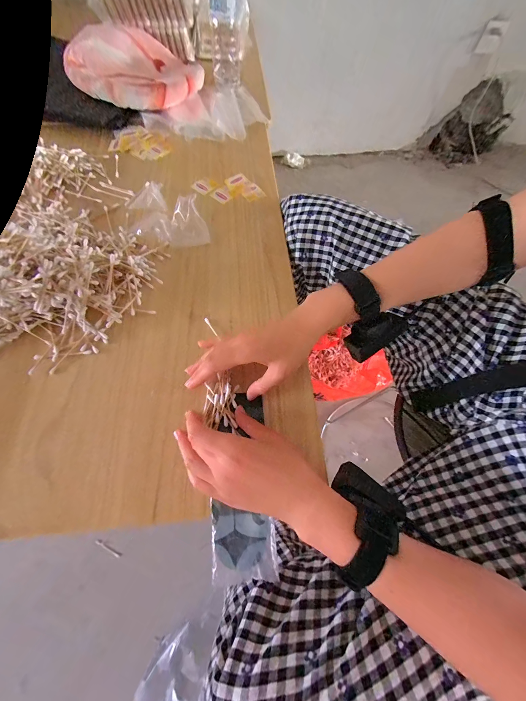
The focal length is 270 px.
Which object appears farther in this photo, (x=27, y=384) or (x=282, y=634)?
(x=27, y=384)

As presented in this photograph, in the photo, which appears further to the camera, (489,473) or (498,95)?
(498,95)

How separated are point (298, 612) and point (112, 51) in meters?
1.095

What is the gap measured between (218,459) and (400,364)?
361mm

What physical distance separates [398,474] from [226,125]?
0.755 meters

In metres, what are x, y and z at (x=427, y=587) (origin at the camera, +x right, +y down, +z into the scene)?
(0.129, 0.186, 0.209)

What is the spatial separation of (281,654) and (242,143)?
786 mm

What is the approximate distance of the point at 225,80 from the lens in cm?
70.3

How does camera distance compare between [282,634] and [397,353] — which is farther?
[397,353]

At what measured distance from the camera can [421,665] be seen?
0.213m

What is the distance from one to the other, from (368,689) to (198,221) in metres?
0.570

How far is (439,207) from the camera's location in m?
1.682

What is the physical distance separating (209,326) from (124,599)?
29.37 inches

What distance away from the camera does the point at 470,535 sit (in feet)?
0.878

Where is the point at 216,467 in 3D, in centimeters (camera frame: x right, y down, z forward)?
(-4.4, 11.0, 25.2)

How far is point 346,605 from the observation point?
0.800 feet

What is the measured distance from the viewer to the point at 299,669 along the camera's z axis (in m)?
0.216

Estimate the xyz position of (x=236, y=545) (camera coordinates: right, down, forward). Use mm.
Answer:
(-26, 194, 265)

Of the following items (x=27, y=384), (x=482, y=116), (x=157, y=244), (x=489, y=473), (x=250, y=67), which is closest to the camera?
(x=489, y=473)

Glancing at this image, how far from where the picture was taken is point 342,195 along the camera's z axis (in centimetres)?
164.0

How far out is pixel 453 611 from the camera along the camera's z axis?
0.666ft

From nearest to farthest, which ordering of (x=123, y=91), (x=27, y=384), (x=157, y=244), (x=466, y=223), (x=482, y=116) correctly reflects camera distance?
(x=466, y=223) < (x=27, y=384) < (x=157, y=244) < (x=123, y=91) < (x=482, y=116)

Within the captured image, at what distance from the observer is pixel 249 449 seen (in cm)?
24.8
